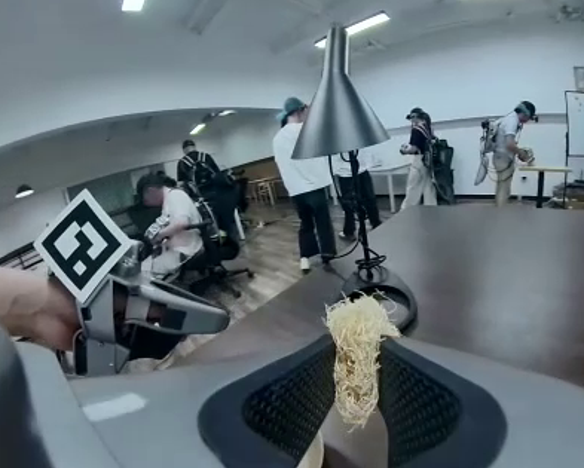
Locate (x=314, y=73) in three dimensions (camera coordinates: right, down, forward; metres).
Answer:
(0.272, -3.256, 4.028)

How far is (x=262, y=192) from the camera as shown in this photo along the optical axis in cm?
521.8

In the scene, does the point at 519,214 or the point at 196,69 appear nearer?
the point at 519,214

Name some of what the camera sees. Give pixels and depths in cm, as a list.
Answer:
- straw-coloured scrubber [360, 346]: 9.3 cm

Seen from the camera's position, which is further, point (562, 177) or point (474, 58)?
point (474, 58)

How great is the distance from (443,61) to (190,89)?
3.875 m

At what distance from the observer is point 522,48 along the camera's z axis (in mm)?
1431

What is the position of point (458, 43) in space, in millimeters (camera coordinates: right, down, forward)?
(2265, -2961, 2113)

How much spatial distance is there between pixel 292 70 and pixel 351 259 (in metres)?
4.497

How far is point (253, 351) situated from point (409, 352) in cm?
33.8

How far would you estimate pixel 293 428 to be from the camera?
7.5 centimetres

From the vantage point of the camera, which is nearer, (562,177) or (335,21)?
(562,177)

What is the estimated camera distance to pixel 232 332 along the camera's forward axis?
0.425m

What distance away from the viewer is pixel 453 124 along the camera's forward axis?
2.659 meters

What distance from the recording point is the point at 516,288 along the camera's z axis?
25.8cm

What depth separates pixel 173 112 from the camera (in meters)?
3.092

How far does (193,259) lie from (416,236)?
6.410ft

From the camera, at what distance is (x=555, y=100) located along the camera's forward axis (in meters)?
1.344
